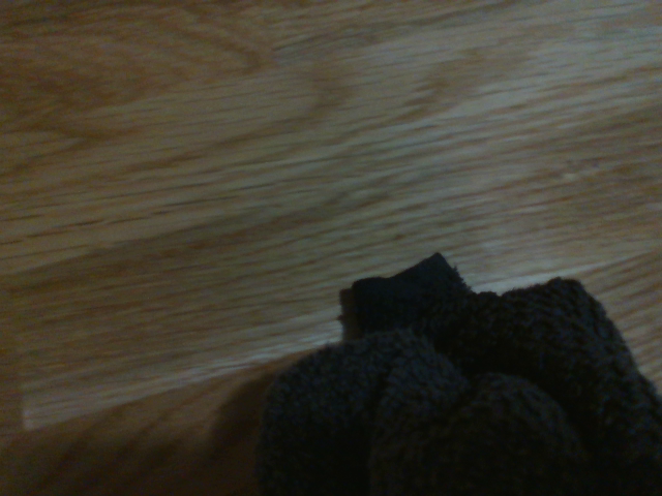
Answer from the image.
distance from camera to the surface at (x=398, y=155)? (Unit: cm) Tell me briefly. 22.2 cm or so.
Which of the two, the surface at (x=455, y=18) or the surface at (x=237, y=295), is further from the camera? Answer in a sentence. It would be the surface at (x=455, y=18).
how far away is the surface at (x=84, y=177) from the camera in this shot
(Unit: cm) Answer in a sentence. Its depth is about 21.6 cm.
